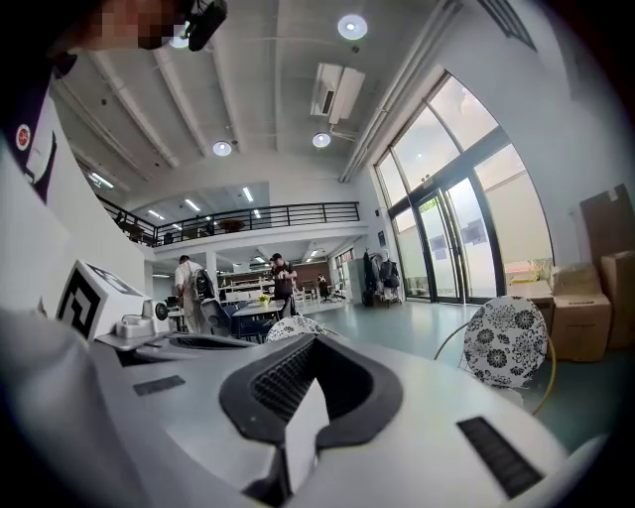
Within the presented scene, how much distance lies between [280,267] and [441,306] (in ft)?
10.368

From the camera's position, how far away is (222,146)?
9.515 feet

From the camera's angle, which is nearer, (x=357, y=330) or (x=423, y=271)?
(x=357, y=330)

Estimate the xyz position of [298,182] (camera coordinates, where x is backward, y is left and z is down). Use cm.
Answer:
(-448.4, 63.5, -247.8)

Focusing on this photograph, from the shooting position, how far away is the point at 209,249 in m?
3.729

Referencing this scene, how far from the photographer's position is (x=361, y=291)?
4.255m

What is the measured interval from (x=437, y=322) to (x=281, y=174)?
5.372 metres

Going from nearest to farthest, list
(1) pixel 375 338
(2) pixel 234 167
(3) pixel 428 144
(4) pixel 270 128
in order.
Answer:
1. (1) pixel 375 338
2. (3) pixel 428 144
3. (4) pixel 270 128
4. (2) pixel 234 167

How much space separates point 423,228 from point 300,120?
14.213 feet

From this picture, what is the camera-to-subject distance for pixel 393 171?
3438 mm

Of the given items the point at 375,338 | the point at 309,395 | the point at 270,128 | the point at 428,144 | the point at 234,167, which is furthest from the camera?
the point at 234,167

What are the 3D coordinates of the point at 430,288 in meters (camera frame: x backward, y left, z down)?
(-2.737, -2.394, 0.622)

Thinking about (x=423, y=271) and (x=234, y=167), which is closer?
(x=423, y=271)

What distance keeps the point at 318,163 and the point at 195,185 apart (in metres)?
4.173

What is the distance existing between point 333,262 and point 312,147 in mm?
4051

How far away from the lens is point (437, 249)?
2.607 m

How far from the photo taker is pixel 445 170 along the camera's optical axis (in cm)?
205.7

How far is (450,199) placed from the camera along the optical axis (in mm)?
2165

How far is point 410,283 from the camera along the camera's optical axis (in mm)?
3404

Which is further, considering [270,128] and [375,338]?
[270,128]

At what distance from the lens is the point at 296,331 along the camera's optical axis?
83.2cm

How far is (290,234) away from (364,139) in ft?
10.923

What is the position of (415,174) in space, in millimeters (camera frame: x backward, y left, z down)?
(-2791, -2212, -1935)
